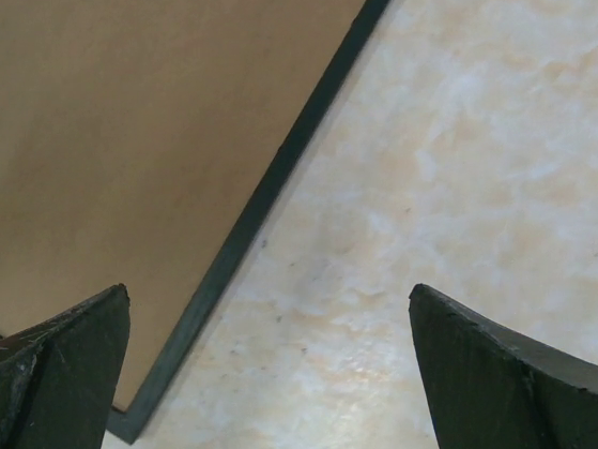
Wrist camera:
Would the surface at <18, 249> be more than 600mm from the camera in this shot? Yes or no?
No.

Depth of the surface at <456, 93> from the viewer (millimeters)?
361mm.

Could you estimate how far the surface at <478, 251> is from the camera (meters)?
0.345m.

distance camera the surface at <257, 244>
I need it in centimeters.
34.5cm.

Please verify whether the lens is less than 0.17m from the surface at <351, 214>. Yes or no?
No.

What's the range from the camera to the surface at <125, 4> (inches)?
14.5in.

